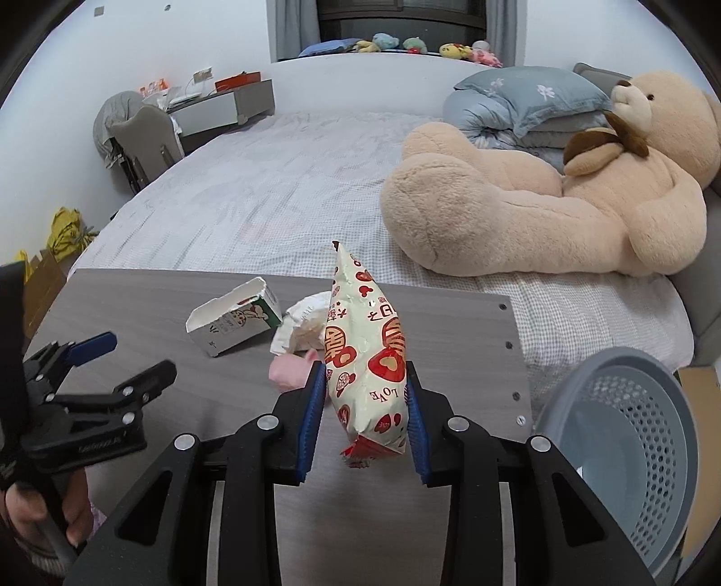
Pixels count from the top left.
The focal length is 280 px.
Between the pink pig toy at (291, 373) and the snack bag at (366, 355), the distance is 0.09m.
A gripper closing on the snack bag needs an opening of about 0.04m.
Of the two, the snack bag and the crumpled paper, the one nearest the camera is the snack bag.
